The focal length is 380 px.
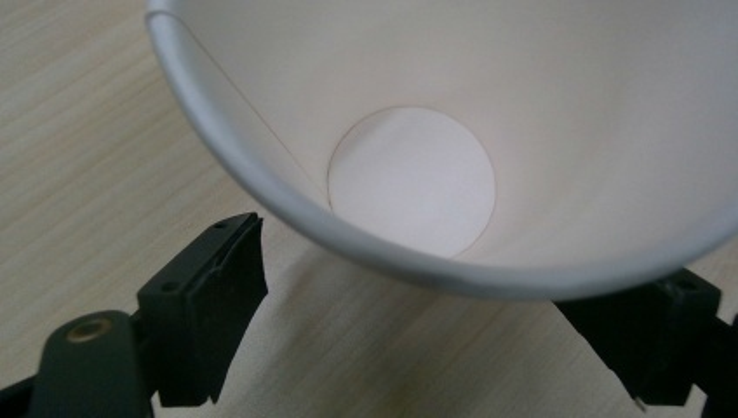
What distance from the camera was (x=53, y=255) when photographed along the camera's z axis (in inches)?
5.08

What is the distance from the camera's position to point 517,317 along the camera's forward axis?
128 millimetres

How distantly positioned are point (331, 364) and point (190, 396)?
6.3 centimetres

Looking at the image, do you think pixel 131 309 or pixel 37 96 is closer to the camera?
pixel 131 309

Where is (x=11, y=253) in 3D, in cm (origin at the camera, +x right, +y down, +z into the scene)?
(-12.3, 1.5, 12.9)

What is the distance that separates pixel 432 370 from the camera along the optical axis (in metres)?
0.123

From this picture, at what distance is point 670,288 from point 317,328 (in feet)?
0.314

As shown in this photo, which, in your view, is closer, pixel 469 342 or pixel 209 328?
pixel 209 328

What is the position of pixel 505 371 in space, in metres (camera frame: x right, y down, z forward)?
(0.045, 0.053, 0.123)

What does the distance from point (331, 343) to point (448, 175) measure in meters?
0.070

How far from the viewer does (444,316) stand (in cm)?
12.7

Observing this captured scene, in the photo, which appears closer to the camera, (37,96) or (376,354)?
(376,354)

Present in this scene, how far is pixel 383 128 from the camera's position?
5.03 inches

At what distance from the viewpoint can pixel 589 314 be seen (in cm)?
8.2

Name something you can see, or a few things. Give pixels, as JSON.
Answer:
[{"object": "cup", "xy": [524, 105]}]

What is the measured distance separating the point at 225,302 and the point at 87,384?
2.6cm

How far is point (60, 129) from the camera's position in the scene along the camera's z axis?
0.467ft

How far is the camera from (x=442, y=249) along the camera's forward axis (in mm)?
127
